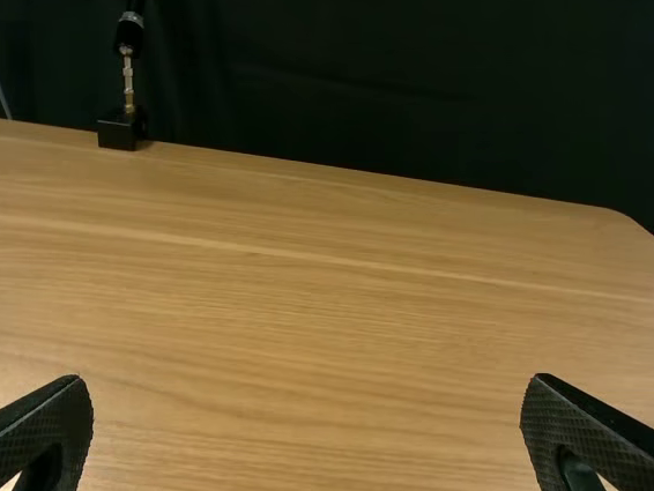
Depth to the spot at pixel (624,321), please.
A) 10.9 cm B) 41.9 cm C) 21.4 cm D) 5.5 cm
B
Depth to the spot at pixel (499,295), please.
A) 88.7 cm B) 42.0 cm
B
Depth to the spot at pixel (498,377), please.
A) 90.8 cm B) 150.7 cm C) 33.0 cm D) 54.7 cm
C
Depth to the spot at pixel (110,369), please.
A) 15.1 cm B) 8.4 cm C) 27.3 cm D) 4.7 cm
C
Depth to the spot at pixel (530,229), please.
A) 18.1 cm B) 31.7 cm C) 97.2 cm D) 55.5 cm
D
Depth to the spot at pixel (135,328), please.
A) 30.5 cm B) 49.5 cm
A
